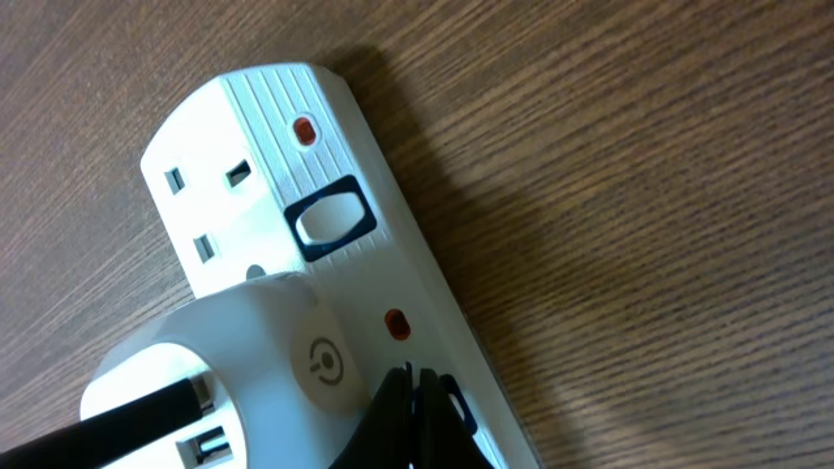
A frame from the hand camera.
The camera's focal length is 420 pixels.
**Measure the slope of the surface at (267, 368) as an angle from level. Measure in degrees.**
44 deg.

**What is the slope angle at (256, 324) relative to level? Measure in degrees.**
57 deg.

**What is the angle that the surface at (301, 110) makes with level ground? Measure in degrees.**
21 deg.

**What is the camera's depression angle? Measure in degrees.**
66 deg.

